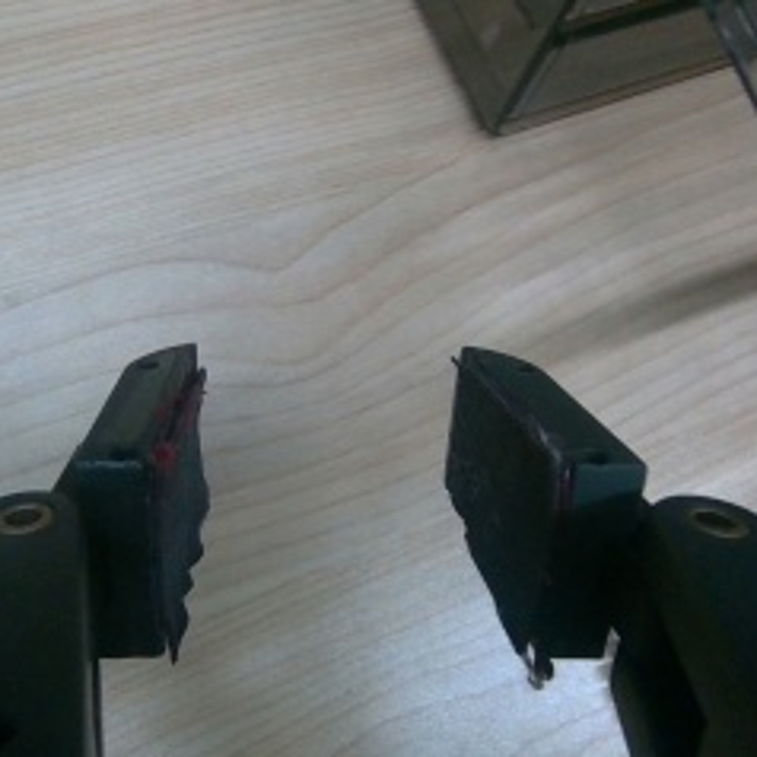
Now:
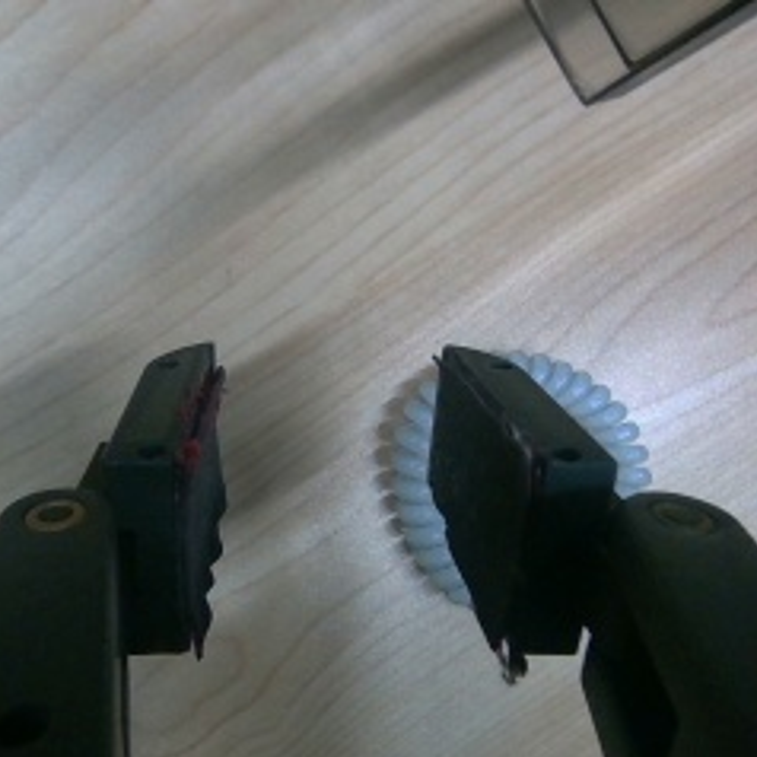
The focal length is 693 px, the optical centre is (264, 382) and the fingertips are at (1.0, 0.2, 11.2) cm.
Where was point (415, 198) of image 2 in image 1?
[651, 395]
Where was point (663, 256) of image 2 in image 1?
out of view
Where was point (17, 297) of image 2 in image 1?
[327, 412]
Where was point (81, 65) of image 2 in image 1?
[402, 248]
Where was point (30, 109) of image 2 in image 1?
[360, 273]
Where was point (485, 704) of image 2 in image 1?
out of view
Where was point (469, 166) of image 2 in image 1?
[698, 378]
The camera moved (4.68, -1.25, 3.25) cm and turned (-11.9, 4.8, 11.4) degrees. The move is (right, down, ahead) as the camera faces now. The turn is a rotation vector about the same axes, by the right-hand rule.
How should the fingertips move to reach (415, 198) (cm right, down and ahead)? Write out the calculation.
In image 1: (651, 395)
Lens distortion: small
Without the rotation = (651, 395) rotated by (11.9, -4.8, -11.4) degrees = (569, 182)
Disparity in x = 569 - 415 = 154 px
Pixels from centre = 569 - 264 = 305 px
Depth = (focal length * move right - pixels from centre * move ahead) / disparity = (693 * 4.68 - 305 * 3.25) / 154 = (3243.24 - 991.25) / 154 = 2251.99 / 154 = 14.6 cm
Right of the camera = (x - centre x) * depth / focal length = (415 - 264) * 14.6 / 693 = 3.2 cm
Down from the camera = (y - centre y) * depth / focal length = (198 - 382) * 14.6 / 693 = -3.9 cm
Offset = (right, down, depth) - fingertips = (3.2, -3.9, 14.6) - (1.0, 0.2, 11.2) = (2.2, -4.1, 3.4) cm
Would closing now pinch that exact spot? no
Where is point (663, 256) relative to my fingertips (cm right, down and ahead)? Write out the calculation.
In image 1: out of view, so can't triangulate
Depth ≈ 14.8 cm
Right of the camera = (x - centre x) * depth / focal length = (663 - 264) * 14.8 / 693 = 8.5 cm
Down from the camera = (y - centre y) * depth / focal length = (256 - 382) * 14.8 / 693 = -2.7 cm
Offset = (right, down, depth) - fingertips = (8.5, -2.7, 14.8) - (1.0, 0.2, 11.2) = (7.5, -2.9, 3.6) cm
Would closing now pinch that exact spot? no
